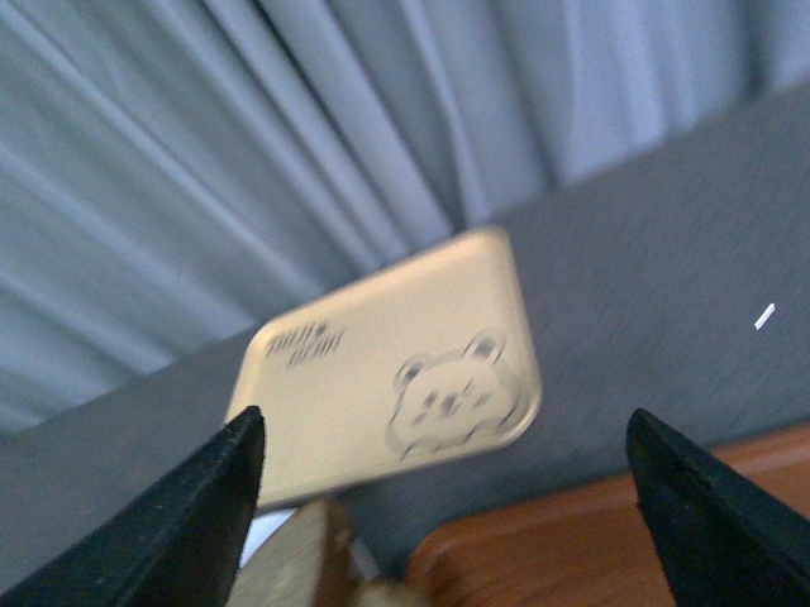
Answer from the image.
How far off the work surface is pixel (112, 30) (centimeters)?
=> roughly 31.9 centimetres
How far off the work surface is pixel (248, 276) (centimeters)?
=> roughly 7.0 centimetres
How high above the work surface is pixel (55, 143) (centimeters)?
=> roughly 28.3 centimetres
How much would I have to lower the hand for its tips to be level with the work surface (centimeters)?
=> roughly 22.0 centimetres
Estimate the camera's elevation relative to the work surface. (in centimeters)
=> roughly 29.7 centimetres
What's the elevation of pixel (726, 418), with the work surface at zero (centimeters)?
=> roughly 0.0 centimetres
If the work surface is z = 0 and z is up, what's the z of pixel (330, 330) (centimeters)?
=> roughly 0.0 centimetres
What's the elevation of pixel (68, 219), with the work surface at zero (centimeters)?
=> roughly 22.5 centimetres
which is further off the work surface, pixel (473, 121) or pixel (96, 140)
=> pixel (96, 140)
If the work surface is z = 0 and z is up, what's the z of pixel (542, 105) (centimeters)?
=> roughly 8.9 centimetres
